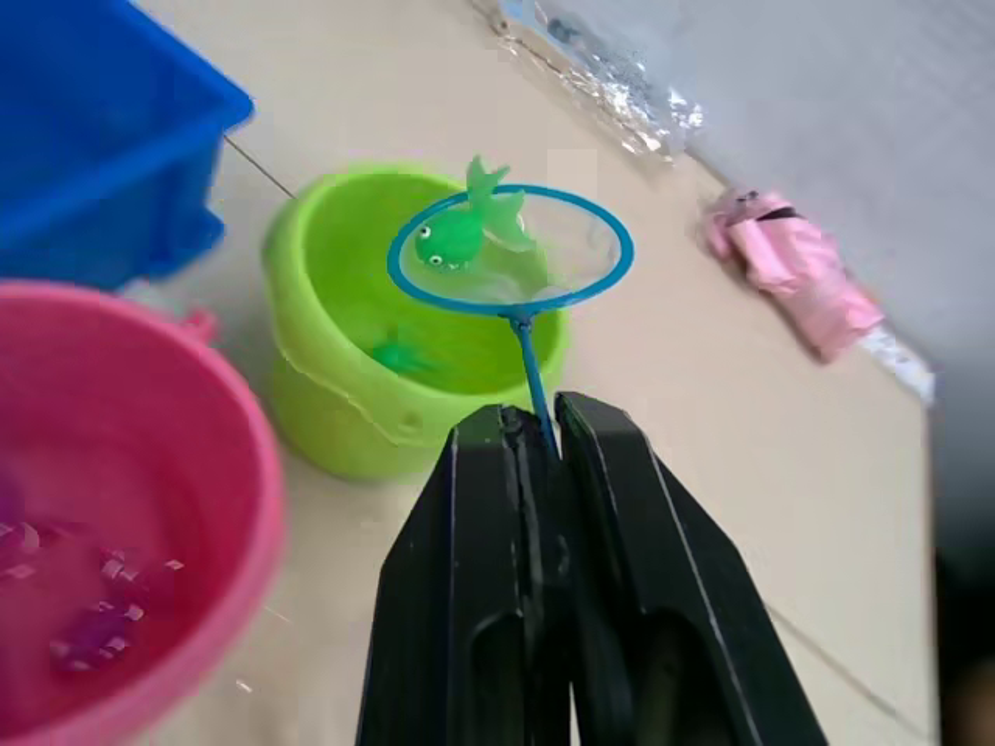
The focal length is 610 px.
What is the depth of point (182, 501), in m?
0.201
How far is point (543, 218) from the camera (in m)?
0.204
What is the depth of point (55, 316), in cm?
16.3
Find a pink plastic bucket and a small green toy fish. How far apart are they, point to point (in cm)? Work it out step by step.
Pink plastic bucket: pixel (140, 459), depth ≈ 19.9 cm
Small green toy fish: pixel (451, 240), depth ≈ 19.6 cm
Difference across the image ≈ 12.5 cm
Depth difference = 19.9 - 19.6 = 0.3 cm
Total distance = √(difference across the image² + depth difference²) = √(12.5² + 0.3²) = 12.5 cm
